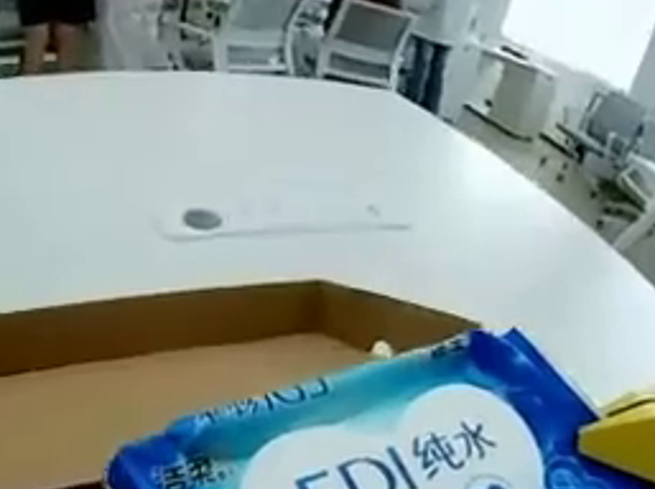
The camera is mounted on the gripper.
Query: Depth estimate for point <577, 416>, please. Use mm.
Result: 184 mm.
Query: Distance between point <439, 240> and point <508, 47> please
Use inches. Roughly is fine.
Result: 204 in.
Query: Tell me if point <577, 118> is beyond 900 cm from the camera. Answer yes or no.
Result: No.
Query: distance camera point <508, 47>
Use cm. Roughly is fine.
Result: 506 cm.
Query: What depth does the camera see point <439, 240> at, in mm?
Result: 636 mm.
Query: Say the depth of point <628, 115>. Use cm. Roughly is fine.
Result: 400 cm.
